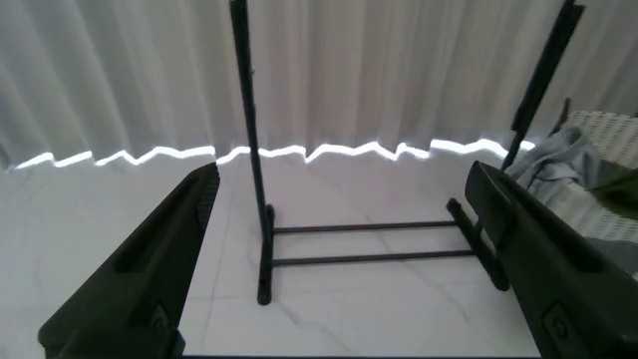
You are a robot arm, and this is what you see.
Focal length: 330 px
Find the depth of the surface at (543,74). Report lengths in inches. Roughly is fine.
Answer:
31 in
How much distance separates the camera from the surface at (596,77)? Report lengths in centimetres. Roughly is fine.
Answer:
148 cm
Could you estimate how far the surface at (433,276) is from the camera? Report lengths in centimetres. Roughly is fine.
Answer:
100 cm
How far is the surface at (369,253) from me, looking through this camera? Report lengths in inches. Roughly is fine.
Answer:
42 in
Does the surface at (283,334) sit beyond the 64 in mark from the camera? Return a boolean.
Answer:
false
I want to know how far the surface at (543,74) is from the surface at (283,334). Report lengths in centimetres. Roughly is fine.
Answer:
94 cm
